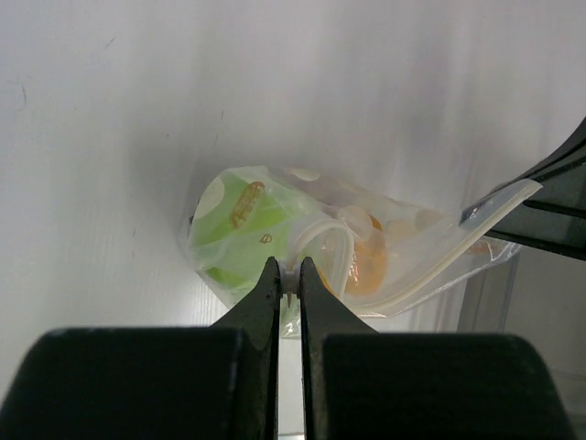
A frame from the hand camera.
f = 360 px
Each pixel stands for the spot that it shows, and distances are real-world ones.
[request] How much is the distance from pixel (168, 399) to pixel (272, 25)?
[reply] 389 mm.
[request] please estimate depth for pixel (208, 51)
[reply] 340 mm.
[request] Range to pixel (272, 25)?
[reply] 358 mm.
[request] I'm trying to tell which is farther from the camera, pixel (113, 294) or pixel (168, 399).
[reply] Pixel (113, 294).
[request] If you stretched a string from pixel (113, 294) straight to pixel (425, 164), how long would it be?
[reply] 355 mm.
[request] Given pixel (425, 164) and pixel (181, 216), return the one farther from the camera.
[reply] Pixel (425, 164).
[request] What is the Euclidean distance between pixel (88, 185) and pixel (181, 216)?
[reply] 83 mm.
[request] Tell me the distance from the viewpoint to pixel (88, 185).
[reply] 313 mm.
